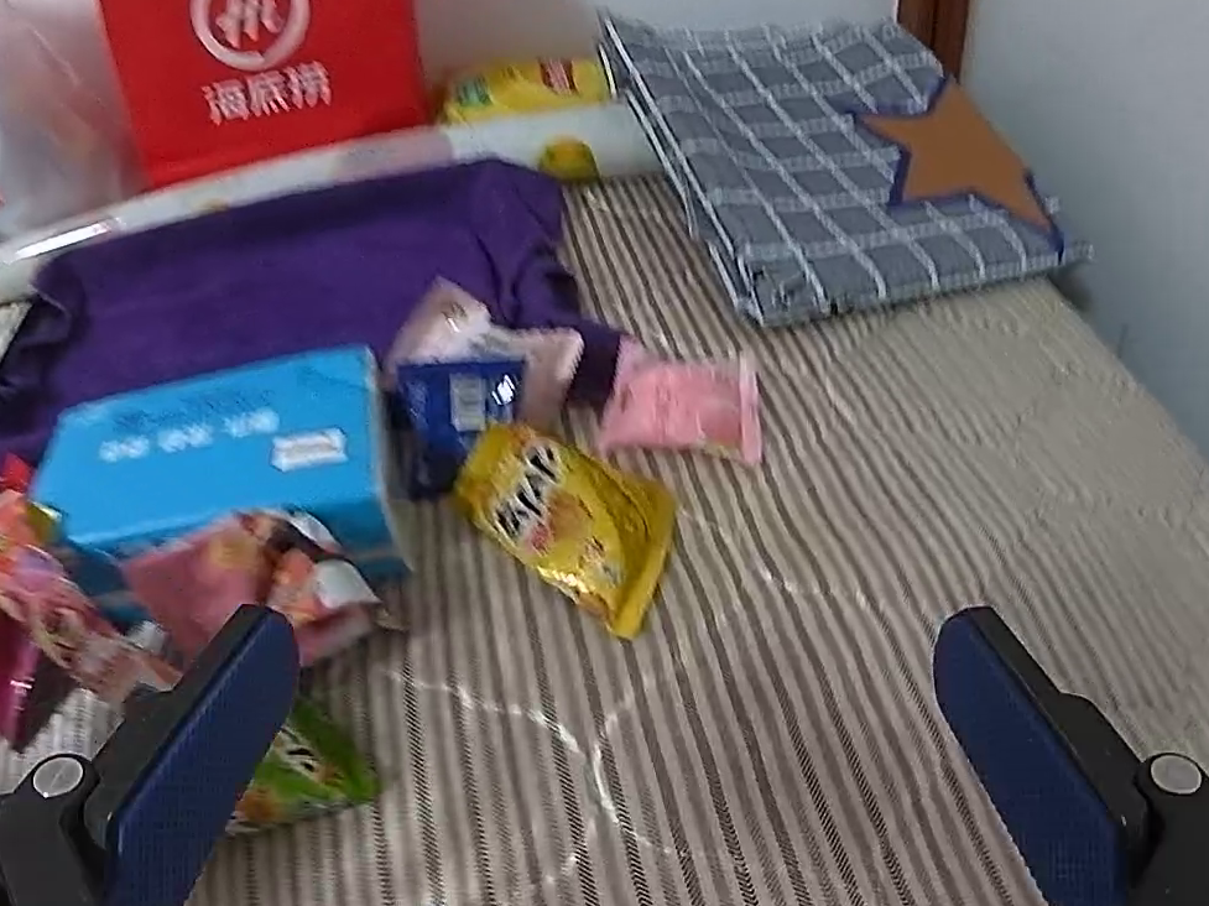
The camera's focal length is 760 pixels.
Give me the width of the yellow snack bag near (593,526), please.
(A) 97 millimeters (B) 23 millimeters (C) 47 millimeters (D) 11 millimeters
(C) 47 millimeters
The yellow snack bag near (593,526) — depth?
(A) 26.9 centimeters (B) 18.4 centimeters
(A) 26.9 centimeters
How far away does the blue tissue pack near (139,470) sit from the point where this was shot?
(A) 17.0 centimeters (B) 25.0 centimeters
(B) 25.0 centimeters
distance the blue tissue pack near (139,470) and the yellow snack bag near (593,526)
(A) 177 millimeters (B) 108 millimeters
(A) 177 millimeters
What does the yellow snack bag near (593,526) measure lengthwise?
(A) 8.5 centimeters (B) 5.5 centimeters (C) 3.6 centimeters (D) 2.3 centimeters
(A) 8.5 centimeters
